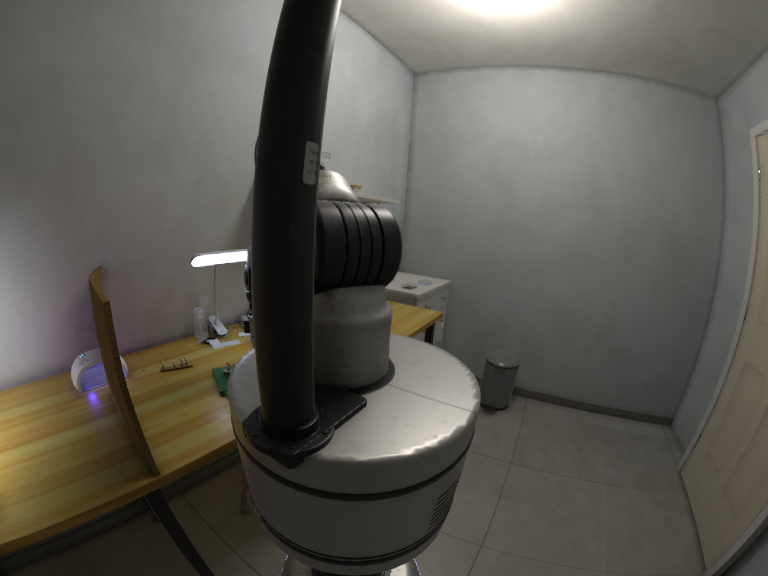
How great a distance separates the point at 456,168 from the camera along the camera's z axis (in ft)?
6.94

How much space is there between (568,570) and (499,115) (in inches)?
104.93

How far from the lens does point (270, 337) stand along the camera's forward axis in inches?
8.82

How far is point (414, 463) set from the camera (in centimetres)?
25.4

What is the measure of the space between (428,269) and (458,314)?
41.9cm

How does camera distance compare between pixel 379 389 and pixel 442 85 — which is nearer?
pixel 379 389

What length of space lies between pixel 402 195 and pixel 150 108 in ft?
6.17

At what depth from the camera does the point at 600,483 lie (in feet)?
3.72

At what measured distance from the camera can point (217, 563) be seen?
2.267 feet

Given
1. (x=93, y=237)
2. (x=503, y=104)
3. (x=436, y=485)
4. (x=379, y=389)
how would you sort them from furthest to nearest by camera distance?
(x=503, y=104)
(x=93, y=237)
(x=379, y=389)
(x=436, y=485)

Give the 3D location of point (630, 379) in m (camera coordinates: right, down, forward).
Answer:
(1.788, 0.664, 1.647)

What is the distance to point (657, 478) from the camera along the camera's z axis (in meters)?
1.03

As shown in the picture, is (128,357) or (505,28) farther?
(505,28)

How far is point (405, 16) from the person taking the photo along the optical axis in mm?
1319

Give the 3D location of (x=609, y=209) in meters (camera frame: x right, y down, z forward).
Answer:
(1.500, -0.522, 1.606)

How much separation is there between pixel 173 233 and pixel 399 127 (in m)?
1.79

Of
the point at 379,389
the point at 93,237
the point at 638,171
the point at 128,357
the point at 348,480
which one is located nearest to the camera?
the point at 348,480

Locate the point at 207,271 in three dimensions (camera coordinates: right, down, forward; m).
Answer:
(-0.693, -0.065, 1.066)

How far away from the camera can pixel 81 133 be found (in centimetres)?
51.5

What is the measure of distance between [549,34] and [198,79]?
1894 mm

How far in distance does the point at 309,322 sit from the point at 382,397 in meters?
0.16

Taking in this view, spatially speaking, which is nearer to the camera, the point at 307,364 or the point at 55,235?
the point at 307,364

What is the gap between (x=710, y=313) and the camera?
1260 millimetres
